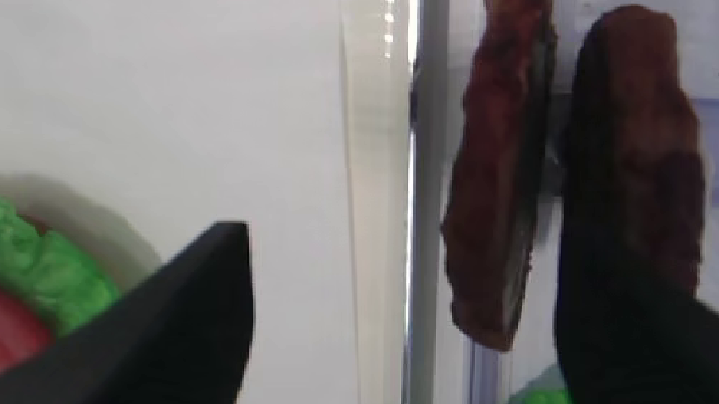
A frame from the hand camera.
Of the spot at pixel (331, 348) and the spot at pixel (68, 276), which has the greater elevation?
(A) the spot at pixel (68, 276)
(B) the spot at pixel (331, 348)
A

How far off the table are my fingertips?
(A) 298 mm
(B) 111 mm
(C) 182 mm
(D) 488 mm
B

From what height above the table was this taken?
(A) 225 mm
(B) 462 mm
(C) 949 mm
A

